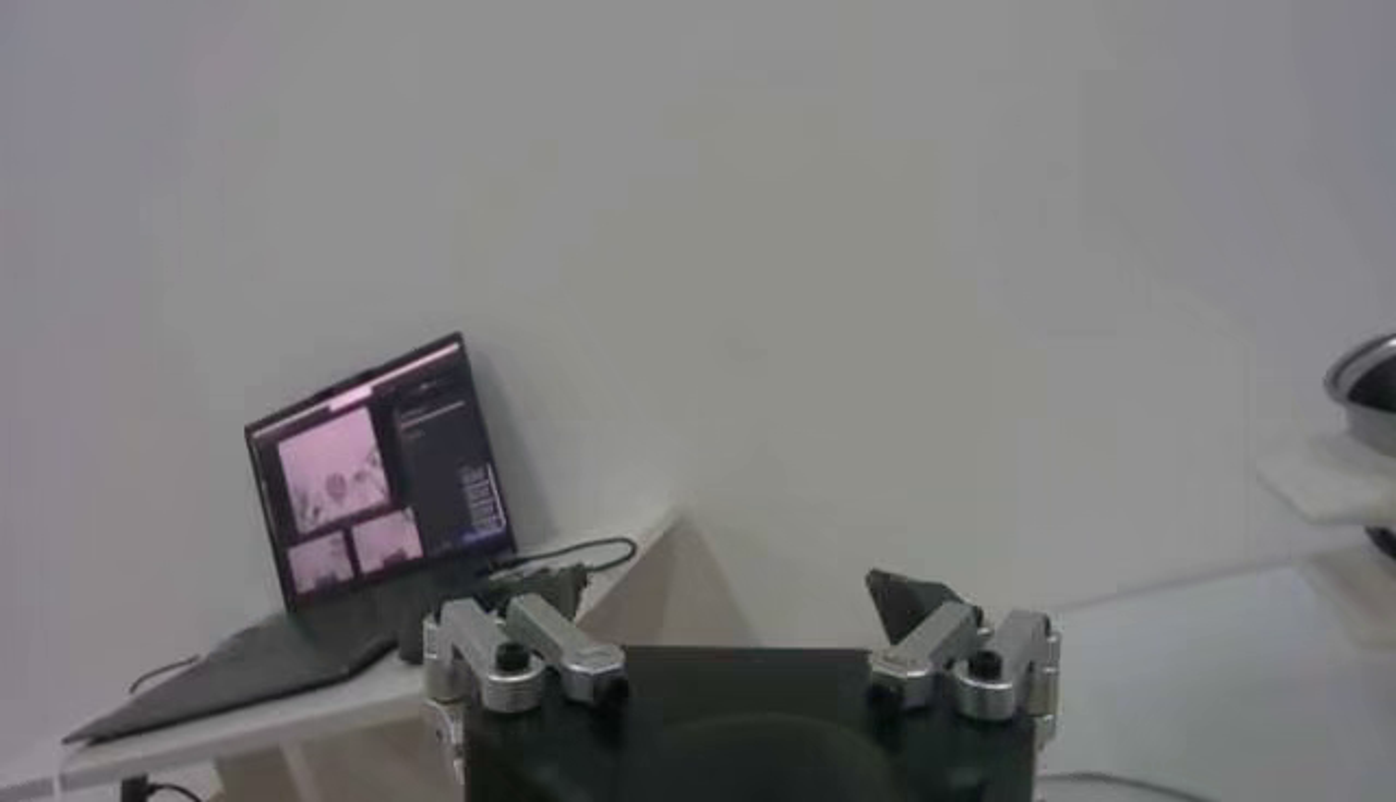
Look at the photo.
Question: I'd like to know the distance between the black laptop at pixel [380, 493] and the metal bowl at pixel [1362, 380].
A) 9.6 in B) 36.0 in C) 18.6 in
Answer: B) 36.0 in

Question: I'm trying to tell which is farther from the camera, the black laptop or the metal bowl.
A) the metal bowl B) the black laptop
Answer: B) the black laptop

